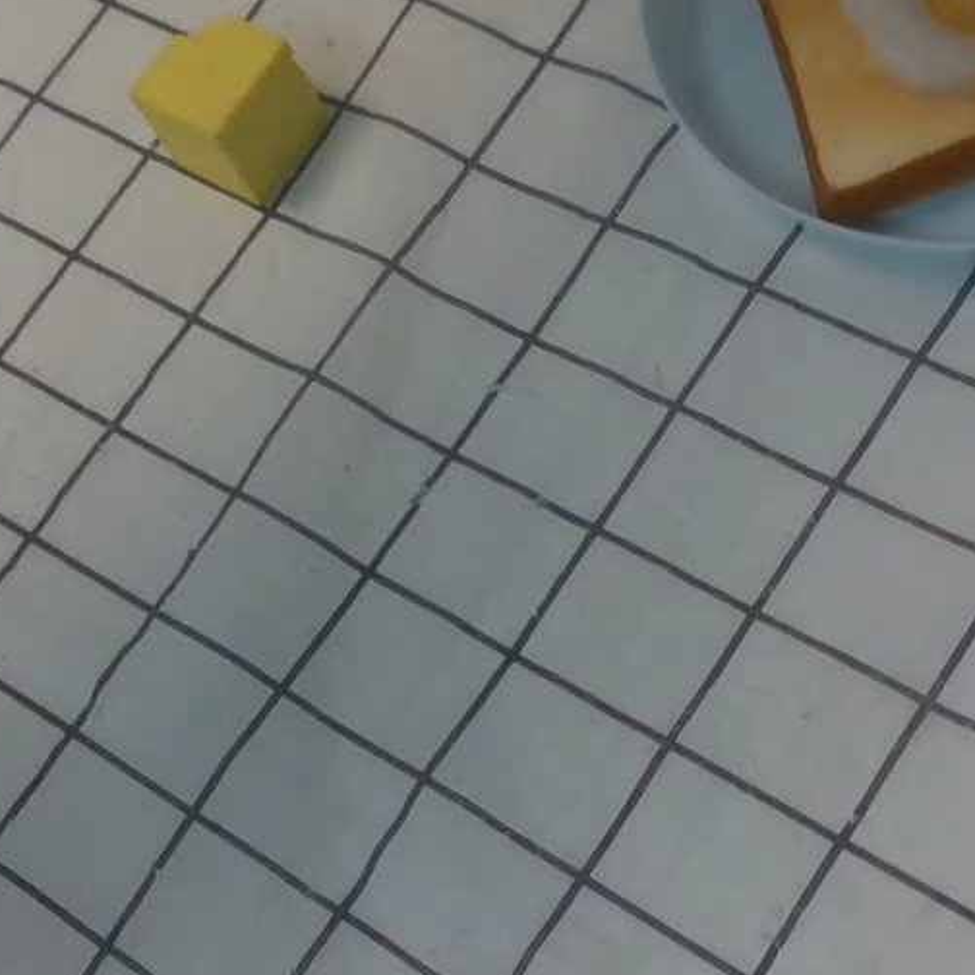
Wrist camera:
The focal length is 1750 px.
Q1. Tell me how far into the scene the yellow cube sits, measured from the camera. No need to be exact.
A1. 49 cm

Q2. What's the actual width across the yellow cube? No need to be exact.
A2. 5 cm

